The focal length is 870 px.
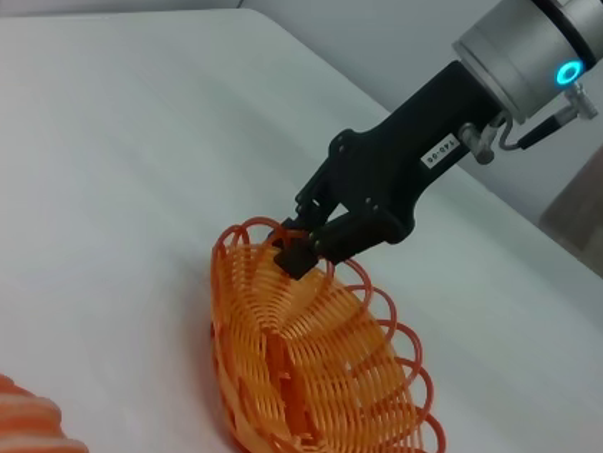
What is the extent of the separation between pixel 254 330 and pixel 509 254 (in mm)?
368

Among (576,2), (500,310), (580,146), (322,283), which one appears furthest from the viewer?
(580,146)

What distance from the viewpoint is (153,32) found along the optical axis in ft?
2.37

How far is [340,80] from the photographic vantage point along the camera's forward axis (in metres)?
0.87

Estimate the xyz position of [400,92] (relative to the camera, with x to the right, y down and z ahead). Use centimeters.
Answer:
(9.9, -13.5, 87.7)

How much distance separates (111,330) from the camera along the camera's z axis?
0.43 metres

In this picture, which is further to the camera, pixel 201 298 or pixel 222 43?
pixel 222 43

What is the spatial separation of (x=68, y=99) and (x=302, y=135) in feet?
0.71

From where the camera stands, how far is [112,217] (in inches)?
19.56

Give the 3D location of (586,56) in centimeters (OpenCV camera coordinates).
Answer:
(12.4, -7.4, 38.3)

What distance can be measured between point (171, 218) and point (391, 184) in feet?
0.55

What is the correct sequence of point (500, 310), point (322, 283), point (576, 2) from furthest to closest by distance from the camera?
point (500, 310), point (322, 283), point (576, 2)

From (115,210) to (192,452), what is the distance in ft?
0.55

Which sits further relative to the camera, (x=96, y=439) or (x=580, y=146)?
(x=580, y=146)

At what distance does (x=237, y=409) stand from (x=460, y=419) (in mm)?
183

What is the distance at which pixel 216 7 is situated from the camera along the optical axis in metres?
0.86

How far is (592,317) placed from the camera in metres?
0.75

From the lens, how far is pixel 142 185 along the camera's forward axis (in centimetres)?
53.9

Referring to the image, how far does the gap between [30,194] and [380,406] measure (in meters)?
0.22

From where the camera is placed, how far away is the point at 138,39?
27.41 inches

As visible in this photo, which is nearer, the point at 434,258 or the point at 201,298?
the point at 201,298

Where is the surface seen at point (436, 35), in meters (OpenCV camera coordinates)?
(0.130, -0.185, 0.845)

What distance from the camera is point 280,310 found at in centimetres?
46.7
